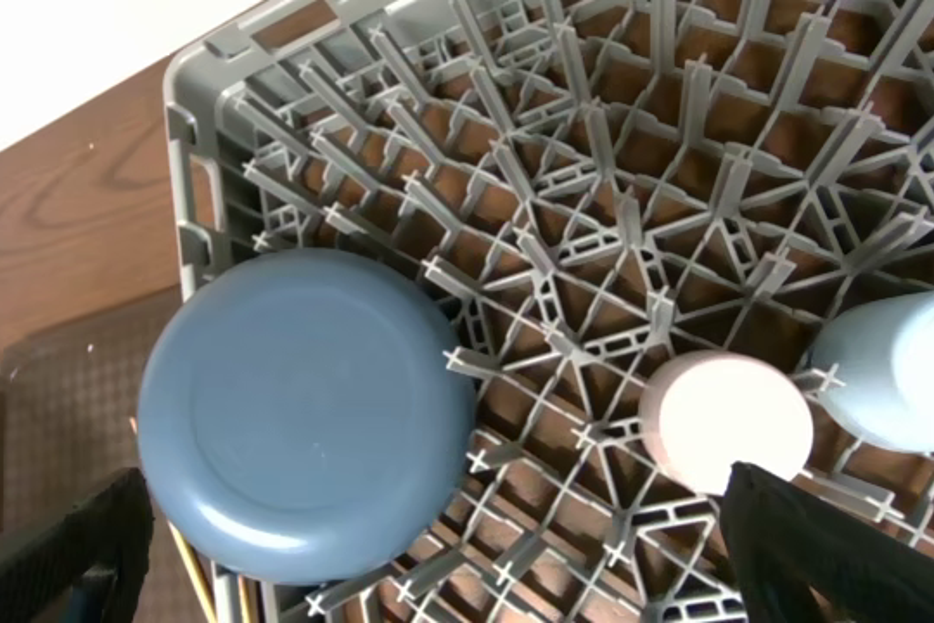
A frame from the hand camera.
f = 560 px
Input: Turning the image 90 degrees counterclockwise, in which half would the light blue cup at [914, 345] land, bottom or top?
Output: Top
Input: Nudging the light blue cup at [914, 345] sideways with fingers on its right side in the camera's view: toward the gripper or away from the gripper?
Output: Toward the gripper
